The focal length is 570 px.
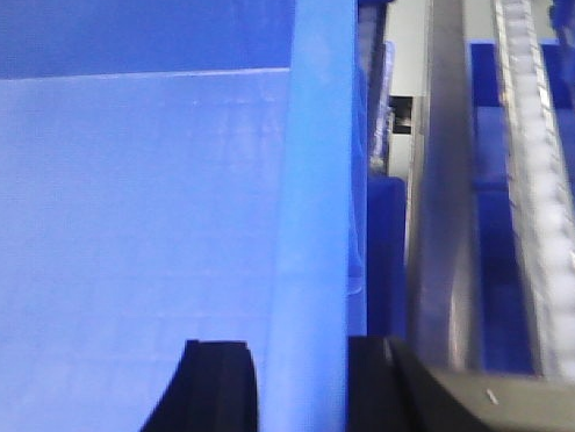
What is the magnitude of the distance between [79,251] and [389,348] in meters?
0.24

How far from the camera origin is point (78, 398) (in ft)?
0.87

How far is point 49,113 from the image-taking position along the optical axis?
0.36 metres

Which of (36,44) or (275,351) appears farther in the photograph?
(36,44)

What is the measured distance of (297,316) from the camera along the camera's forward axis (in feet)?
0.37

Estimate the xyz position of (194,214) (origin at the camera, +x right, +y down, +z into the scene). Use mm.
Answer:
(-50, -1, 309)

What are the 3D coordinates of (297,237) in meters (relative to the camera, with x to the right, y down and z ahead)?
(0.002, 0.005, 0.126)

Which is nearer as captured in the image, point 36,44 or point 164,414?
point 164,414

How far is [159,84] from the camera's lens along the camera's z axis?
1.164ft

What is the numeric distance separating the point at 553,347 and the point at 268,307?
0.666 ft

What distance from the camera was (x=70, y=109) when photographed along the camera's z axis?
1.178 feet

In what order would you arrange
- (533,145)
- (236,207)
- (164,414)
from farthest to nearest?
1. (533,145)
2. (236,207)
3. (164,414)

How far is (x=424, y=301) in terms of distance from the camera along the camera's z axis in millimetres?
386

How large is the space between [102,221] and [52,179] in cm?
4.7

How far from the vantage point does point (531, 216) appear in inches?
17.42

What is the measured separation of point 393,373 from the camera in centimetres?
10.0

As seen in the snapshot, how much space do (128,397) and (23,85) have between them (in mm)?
233

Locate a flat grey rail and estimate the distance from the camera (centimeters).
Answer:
[444, 191], 45.1 centimeters
